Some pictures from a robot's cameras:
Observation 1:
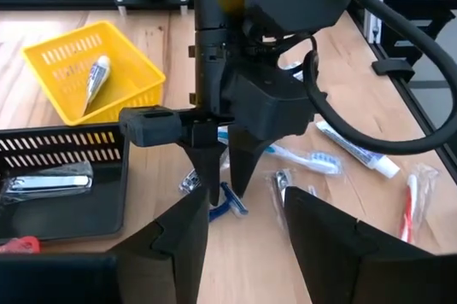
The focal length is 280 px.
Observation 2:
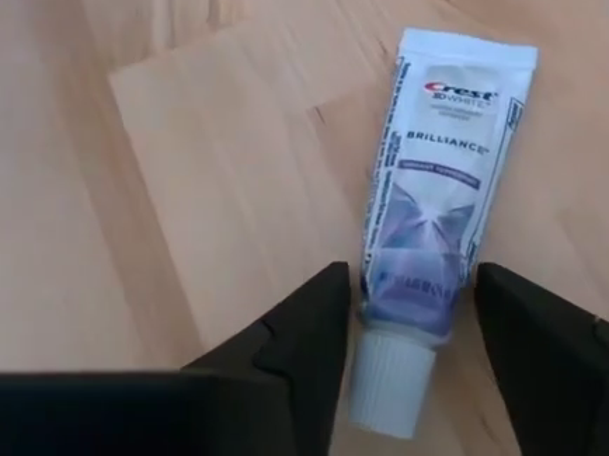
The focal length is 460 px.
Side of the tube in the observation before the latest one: right.
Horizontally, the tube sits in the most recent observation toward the right.
